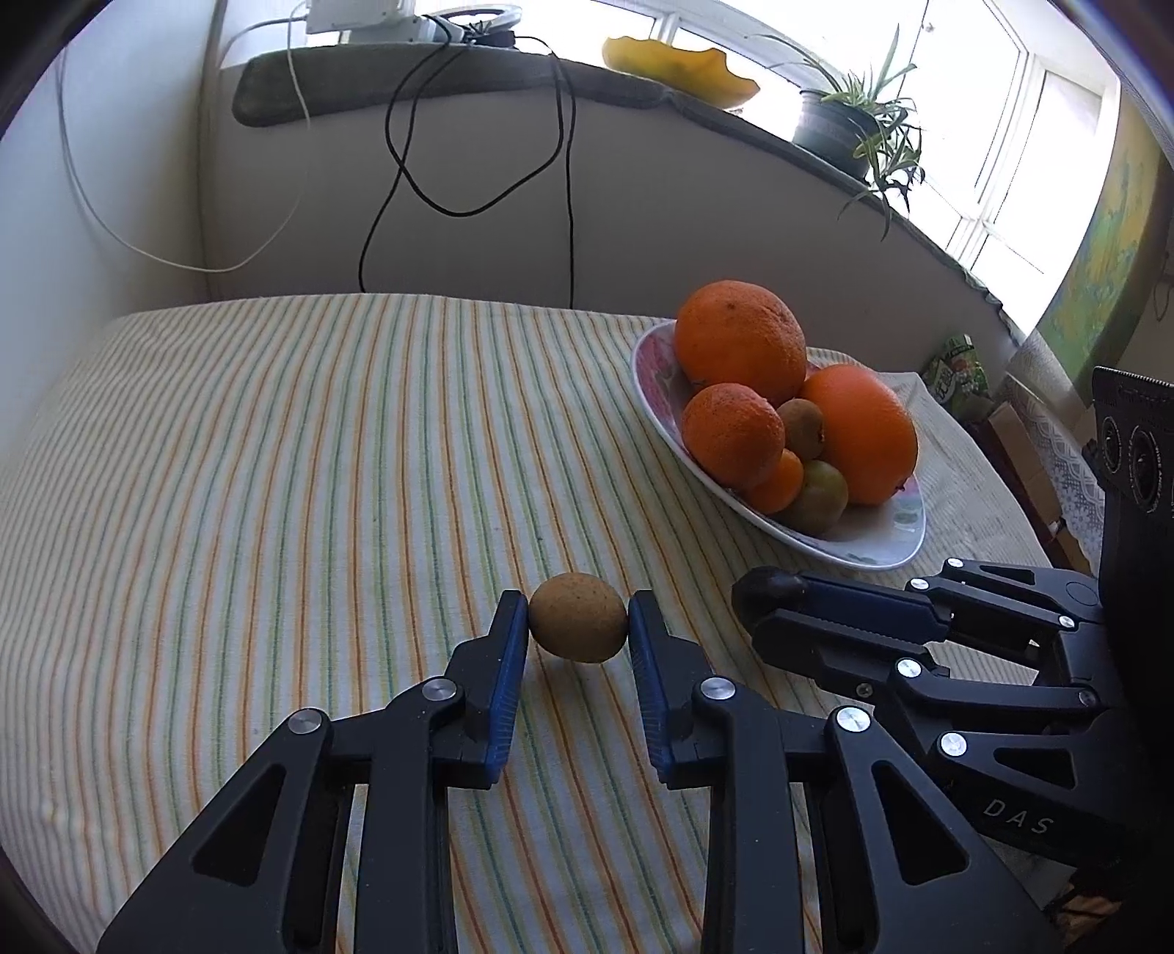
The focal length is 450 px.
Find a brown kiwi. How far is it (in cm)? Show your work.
Pixel: (577, 616)
Endpoints: (578, 572), (578, 662)
Size in the image = 662 − 572 = 90 px
Real size ≈ 2.4 cm
Distance from the camera = focal length × real size ÷ size in the image = 450 × 2.4 ÷ 90 = 12.0 cm
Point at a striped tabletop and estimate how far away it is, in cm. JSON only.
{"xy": [257, 476], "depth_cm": 14.3}
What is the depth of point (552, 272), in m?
0.45
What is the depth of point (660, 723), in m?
0.07
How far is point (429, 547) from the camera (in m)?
0.14
